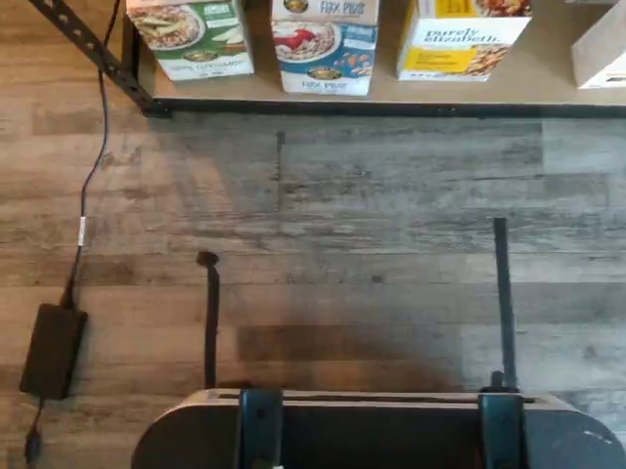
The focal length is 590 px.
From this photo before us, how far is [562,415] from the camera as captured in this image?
0.598 metres

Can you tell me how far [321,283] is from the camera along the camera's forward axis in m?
0.938

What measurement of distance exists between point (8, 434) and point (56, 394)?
10.3 cm

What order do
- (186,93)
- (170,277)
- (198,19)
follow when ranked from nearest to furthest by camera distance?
(198,19)
(186,93)
(170,277)

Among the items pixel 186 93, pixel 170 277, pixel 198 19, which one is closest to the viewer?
pixel 198 19

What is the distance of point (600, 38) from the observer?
810 millimetres

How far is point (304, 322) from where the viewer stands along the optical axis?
93.3 centimetres

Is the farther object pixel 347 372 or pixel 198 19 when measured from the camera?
pixel 347 372

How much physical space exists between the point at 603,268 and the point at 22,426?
94.0 centimetres

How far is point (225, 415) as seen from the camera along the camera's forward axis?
1.970 ft

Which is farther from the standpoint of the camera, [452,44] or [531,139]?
[531,139]

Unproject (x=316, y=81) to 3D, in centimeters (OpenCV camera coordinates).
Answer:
(-0.7, -23.0, 83.0)

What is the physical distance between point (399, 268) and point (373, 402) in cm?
35.0

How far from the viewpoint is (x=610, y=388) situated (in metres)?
0.915

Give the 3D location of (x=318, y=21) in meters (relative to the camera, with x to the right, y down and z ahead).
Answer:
(-0.004, -0.260, 0.690)

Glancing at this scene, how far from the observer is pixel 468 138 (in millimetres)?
956

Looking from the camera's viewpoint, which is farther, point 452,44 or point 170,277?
point 170,277

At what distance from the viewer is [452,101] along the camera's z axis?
884 mm

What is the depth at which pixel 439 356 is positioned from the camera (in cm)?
92.3

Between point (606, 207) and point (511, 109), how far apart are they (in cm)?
22.0

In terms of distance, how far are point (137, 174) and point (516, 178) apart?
613 millimetres

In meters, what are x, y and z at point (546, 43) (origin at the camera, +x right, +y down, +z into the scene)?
(0.338, -0.304, 0.894)

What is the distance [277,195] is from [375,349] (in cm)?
29.0
